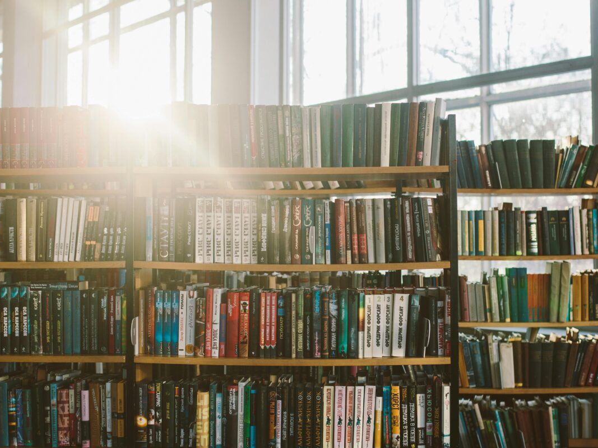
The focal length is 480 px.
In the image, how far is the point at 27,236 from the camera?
211 centimetres

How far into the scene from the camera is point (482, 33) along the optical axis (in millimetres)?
3800

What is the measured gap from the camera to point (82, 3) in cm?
672

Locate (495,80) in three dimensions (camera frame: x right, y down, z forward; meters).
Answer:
(1.49, -1.08, 3.67)

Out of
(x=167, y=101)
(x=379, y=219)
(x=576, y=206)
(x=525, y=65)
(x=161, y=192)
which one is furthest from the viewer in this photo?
(x=167, y=101)

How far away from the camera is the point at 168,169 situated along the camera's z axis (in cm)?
201

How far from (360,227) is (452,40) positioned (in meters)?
2.63

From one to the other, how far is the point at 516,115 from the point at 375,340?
249 centimetres

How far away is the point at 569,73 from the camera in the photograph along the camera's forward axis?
343 centimetres

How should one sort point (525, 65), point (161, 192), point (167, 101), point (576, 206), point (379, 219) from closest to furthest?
point (379, 219)
point (161, 192)
point (576, 206)
point (525, 65)
point (167, 101)

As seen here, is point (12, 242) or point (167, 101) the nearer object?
point (12, 242)

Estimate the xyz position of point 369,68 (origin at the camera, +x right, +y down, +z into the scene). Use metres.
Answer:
(0.64, -1.42, 4.43)

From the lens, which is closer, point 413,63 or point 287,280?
point 287,280

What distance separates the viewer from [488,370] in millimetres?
2886

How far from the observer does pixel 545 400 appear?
3010 mm

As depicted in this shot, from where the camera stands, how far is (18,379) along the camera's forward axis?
2129 mm

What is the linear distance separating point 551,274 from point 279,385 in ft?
6.05

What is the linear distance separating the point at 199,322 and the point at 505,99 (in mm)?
2929

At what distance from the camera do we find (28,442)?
2.08m

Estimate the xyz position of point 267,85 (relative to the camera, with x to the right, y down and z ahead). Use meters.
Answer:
(-0.31, -1.35, 4.71)

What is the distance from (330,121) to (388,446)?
53.4 inches

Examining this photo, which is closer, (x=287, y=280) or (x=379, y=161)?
(x=379, y=161)

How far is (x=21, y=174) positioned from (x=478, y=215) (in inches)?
95.0
